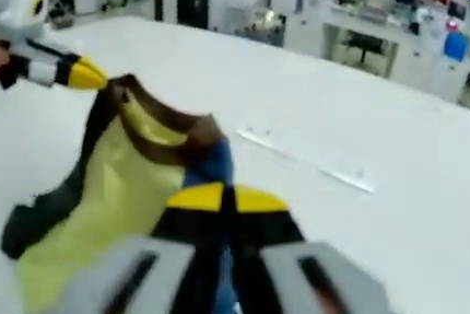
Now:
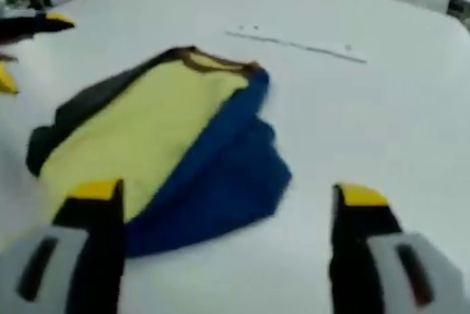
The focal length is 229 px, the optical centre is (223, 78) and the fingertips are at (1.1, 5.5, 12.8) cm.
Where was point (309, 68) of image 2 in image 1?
[313, 201]
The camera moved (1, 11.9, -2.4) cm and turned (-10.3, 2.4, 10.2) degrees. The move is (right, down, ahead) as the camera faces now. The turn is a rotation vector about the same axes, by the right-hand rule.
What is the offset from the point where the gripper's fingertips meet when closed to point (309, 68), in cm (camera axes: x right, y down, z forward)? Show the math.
Match in image 1: (313, 201)
Lens distortion: too large to triangulate
Depth by eye ≈ 35.1 cm
Right of the camera ≈ 13.8 cm
Down from the camera ≈ -1.6 cm
From the fingertips = (right, down, depth) - fingertips = (13.8, -1.6, 35.1) - (1.1, 5.5, 12.8) = (12.7, -7.1, 22.3) cm
Between the fingers? no
